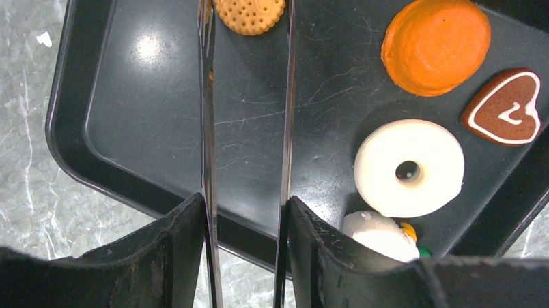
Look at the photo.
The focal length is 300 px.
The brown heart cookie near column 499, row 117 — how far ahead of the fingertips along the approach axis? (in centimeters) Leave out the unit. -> 6.6
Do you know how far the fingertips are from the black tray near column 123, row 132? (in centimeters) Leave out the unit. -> 14.7
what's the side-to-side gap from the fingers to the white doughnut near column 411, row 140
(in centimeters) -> right 10.3
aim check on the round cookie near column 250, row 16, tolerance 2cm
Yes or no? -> no
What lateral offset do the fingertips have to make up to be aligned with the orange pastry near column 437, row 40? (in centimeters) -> right 11.0
